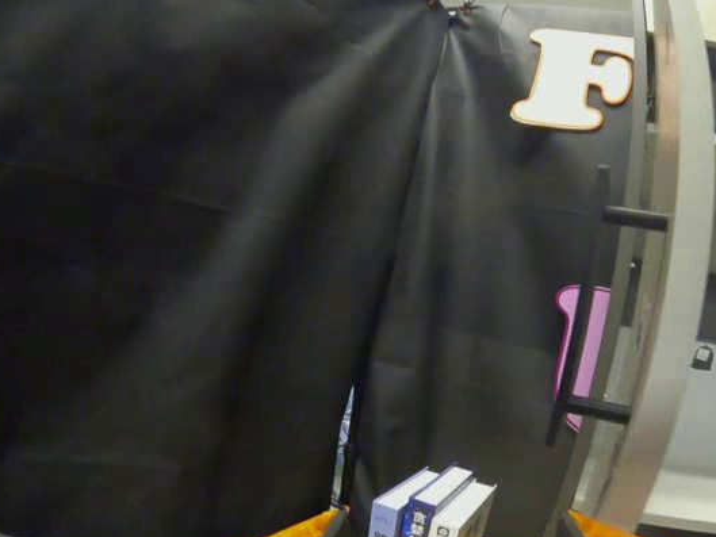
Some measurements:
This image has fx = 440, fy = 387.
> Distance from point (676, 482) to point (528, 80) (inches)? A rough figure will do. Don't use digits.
thirty-three inches
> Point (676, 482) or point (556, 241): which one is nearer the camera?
point (676, 482)
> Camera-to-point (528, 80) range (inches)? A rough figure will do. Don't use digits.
thirty inches
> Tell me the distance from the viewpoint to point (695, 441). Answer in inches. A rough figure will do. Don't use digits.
seventeen inches
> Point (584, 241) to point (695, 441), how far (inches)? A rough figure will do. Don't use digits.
sixteen inches
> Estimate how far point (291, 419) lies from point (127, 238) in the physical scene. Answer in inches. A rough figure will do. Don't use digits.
fifteen inches
